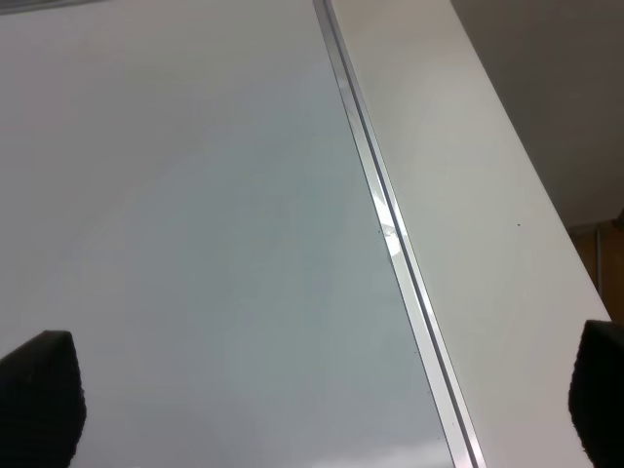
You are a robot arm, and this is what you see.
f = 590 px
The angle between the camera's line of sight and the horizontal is 52°.
